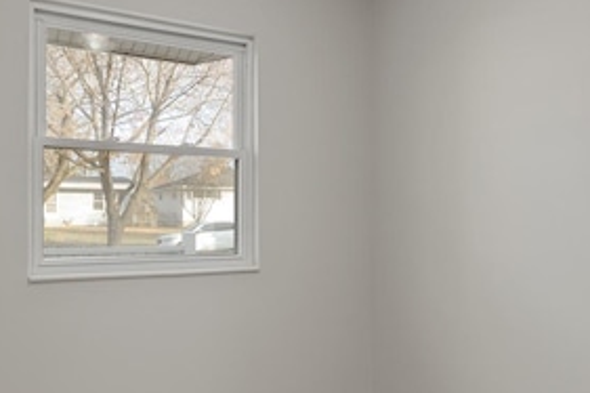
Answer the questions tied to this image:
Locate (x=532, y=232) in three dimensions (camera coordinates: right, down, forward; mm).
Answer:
(1036, 157, 2710)

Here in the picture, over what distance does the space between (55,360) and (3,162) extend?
2.96 feet

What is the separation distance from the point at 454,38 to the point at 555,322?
1480 millimetres

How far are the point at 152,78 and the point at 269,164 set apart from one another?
74 cm

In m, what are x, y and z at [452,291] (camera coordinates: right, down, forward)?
(0.80, 0.48, 3.17)

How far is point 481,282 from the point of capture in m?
2.98

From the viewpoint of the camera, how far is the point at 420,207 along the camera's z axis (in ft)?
11.2

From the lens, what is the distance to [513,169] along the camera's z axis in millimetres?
2821

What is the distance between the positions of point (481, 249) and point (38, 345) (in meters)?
2.07

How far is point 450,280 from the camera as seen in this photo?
3190mm

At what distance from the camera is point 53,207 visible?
10.2 feet

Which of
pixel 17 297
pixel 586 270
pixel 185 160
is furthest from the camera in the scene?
pixel 185 160

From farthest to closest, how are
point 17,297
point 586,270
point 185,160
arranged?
point 185,160, point 17,297, point 586,270

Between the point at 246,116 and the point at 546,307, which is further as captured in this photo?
the point at 246,116

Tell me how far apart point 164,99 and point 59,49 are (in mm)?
526

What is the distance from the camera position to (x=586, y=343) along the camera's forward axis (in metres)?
2.43

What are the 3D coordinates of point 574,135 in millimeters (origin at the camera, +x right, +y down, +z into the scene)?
(1131, -243, 2526)

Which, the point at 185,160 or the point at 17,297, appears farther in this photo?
the point at 185,160

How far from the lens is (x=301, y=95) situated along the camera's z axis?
3.63m

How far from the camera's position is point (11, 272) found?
289 centimetres

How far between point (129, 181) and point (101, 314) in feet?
2.18

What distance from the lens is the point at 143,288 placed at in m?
3.17
